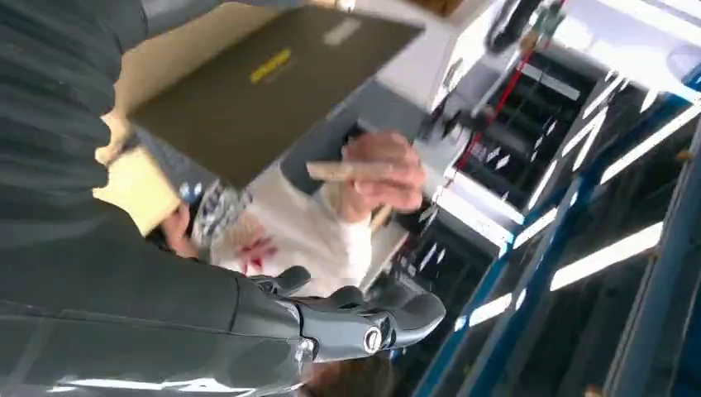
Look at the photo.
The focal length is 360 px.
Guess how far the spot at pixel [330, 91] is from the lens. Looks like 43.9 cm.
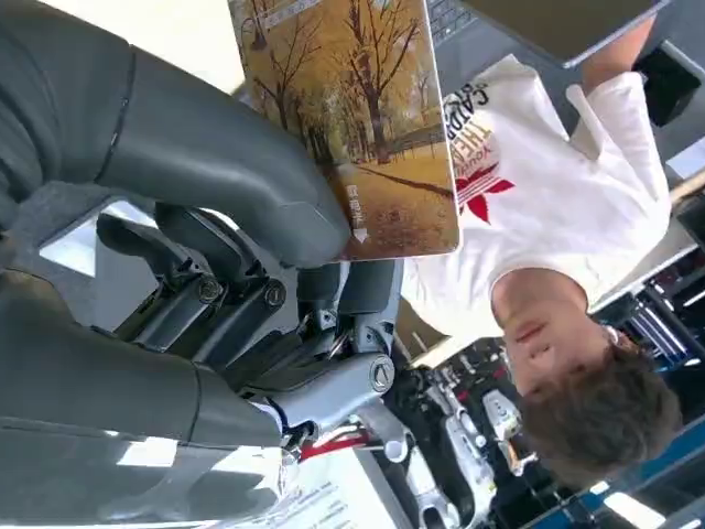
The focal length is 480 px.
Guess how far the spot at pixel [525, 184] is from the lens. Looks like 80.3 cm.
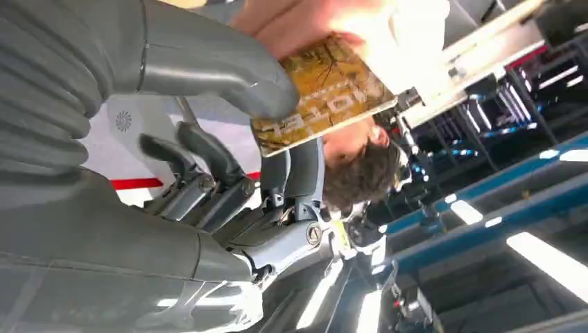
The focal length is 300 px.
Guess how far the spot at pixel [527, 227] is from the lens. Looks like 350.1 cm.
